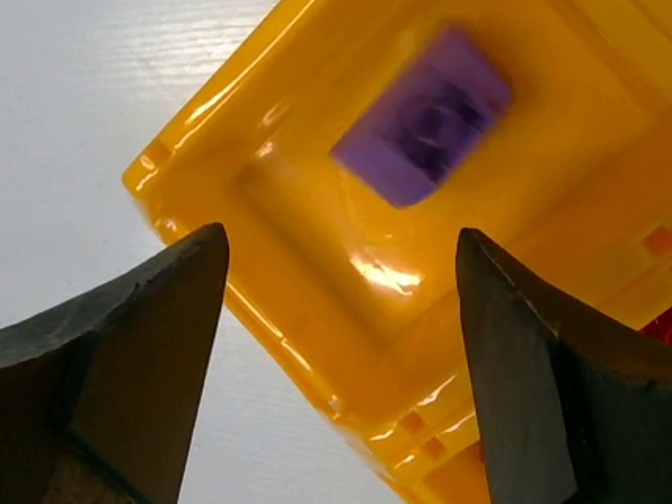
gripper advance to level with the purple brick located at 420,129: 63 millimetres
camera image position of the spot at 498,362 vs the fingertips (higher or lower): lower
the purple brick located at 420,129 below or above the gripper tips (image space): above
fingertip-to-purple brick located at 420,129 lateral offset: right: 25 millimetres
